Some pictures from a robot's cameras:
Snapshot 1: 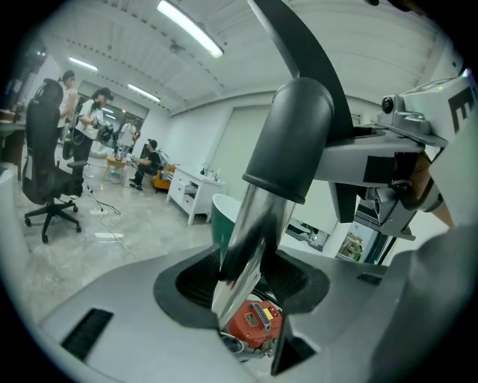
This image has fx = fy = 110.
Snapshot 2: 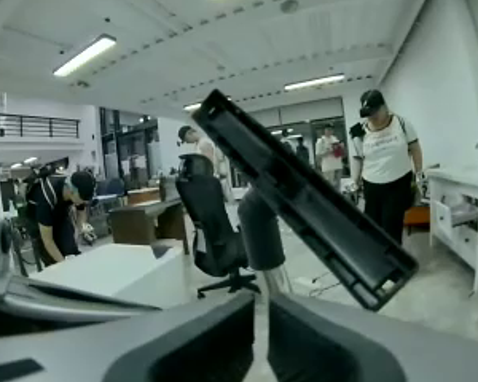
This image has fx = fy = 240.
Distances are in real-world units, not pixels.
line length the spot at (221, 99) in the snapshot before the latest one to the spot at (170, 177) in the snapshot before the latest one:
232 cm
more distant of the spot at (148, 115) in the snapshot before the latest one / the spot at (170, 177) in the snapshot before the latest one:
the spot at (148, 115) in the snapshot before the latest one
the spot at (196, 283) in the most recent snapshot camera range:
216 cm
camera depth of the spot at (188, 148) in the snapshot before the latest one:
286 cm
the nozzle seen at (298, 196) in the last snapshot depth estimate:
19 cm
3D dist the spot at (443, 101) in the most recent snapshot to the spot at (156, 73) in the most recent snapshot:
445 cm
